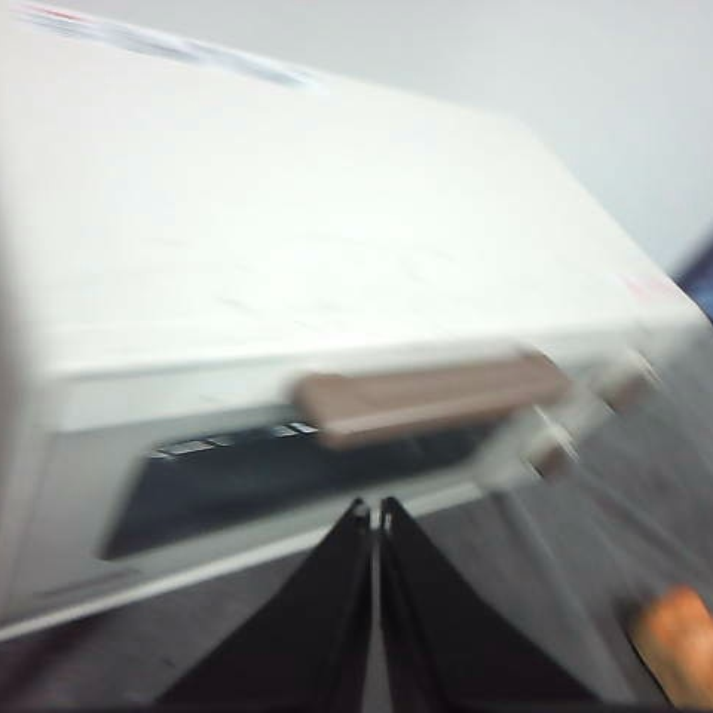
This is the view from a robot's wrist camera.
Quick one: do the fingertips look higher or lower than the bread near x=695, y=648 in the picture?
higher

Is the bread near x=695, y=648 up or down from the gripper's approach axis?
down

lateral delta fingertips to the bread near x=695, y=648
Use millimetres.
210 mm to the right

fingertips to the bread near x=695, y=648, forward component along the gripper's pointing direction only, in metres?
~0.248 m

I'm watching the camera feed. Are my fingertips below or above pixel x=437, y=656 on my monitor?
above

